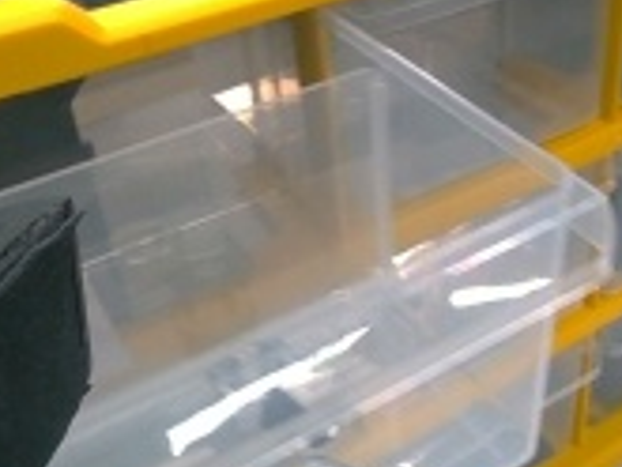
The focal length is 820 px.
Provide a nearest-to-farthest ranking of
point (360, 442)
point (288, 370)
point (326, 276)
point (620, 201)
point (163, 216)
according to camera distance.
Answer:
point (288, 370) → point (360, 442) → point (163, 216) → point (326, 276) → point (620, 201)

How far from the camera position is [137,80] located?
8.24 inches

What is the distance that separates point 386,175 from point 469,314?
0.08 metres

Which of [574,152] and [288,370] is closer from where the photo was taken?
[288,370]

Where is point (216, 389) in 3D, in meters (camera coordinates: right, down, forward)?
(-0.013, 0.021, 0.115)

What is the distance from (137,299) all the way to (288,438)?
0.08 meters

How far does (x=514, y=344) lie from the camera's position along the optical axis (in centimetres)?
16.5

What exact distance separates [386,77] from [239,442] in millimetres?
102

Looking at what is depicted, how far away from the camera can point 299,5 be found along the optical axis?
0.20 metres

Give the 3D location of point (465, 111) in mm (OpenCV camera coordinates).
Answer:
(32, -25, 167)

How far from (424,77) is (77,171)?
2.98 inches

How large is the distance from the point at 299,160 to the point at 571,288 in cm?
7.7

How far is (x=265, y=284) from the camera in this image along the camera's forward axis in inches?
7.97

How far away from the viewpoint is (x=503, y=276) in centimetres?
13.1

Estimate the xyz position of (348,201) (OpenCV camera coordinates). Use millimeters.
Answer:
(10, -8, 204)

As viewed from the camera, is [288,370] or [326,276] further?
[326,276]

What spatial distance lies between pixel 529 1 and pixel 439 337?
16.7 centimetres

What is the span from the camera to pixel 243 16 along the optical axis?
198 millimetres

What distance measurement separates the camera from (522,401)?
0.580 ft

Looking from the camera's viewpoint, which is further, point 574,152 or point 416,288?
point 574,152

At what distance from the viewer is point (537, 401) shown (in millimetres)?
179

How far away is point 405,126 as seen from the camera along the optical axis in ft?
0.63

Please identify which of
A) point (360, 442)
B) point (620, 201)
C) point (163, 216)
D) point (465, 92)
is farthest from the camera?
point (620, 201)
